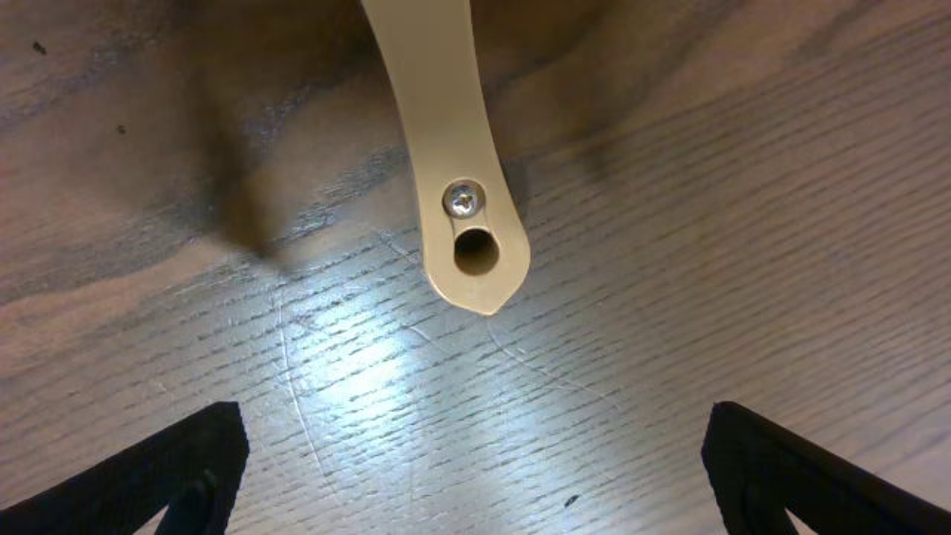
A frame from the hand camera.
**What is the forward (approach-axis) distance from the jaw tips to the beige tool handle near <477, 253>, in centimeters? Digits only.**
3.3

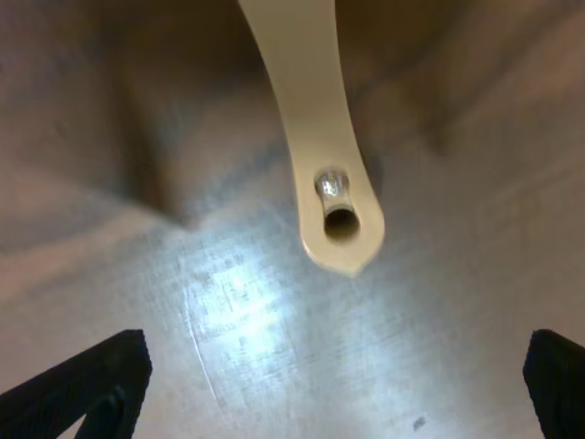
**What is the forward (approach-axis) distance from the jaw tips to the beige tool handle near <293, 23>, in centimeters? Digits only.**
3.8

